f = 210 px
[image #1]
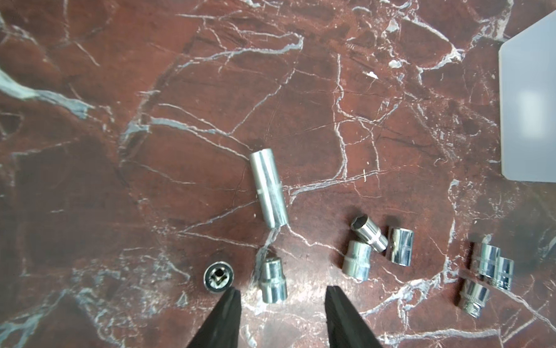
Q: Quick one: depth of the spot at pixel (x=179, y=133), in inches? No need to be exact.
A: Approx. 5 inches
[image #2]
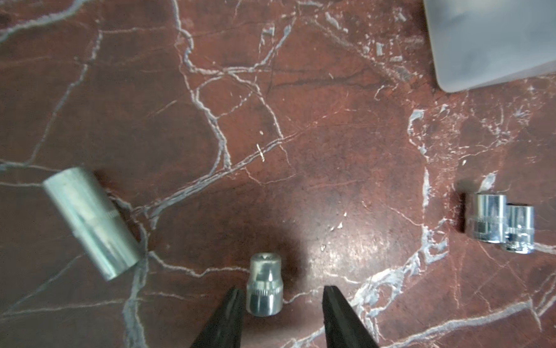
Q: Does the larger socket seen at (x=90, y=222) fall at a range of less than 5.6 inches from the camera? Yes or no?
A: Yes
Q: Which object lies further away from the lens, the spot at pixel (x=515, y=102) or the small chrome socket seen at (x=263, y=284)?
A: The spot at pixel (x=515, y=102)
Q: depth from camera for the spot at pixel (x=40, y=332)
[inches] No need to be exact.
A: Approx. 4 inches
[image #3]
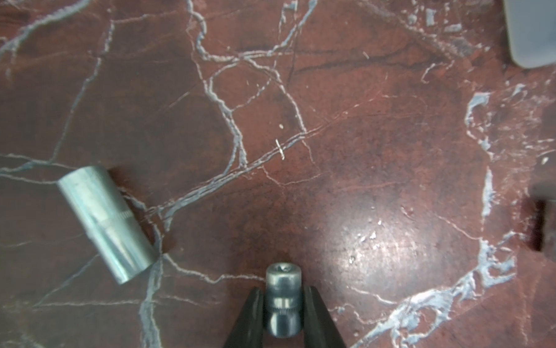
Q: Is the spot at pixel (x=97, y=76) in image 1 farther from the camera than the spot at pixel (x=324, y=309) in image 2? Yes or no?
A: Yes
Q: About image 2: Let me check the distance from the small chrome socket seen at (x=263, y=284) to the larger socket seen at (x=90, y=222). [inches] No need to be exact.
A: Approx. 3 inches
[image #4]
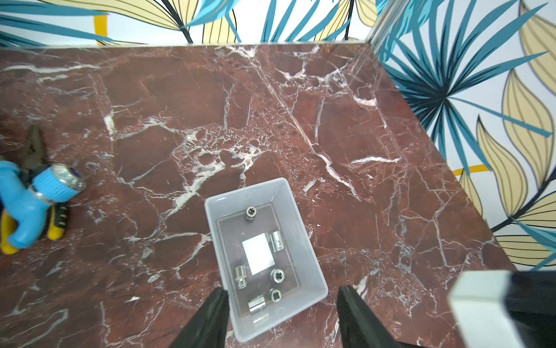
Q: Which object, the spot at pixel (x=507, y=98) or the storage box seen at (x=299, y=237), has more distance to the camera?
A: The spot at pixel (x=507, y=98)
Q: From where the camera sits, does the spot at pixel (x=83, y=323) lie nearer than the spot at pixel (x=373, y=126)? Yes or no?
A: Yes
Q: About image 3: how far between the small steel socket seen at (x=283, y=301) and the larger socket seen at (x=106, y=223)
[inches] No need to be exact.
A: Approx. 3 inches
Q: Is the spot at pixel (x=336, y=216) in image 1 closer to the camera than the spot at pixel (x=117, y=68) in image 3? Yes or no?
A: No
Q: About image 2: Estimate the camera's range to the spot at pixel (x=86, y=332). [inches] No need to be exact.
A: Approx. 4 inches
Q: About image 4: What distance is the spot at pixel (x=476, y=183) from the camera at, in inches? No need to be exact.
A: Approx. 19 inches
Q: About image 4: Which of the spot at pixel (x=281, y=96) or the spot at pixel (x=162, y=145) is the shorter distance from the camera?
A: The spot at pixel (x=162, y=145)
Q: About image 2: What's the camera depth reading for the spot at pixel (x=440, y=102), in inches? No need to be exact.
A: Approx. 5 inches
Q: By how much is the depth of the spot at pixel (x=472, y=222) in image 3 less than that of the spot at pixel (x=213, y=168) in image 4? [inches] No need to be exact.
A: 10 inches
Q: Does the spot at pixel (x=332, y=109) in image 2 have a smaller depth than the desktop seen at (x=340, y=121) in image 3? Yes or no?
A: No
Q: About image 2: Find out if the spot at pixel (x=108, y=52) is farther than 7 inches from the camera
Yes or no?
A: No
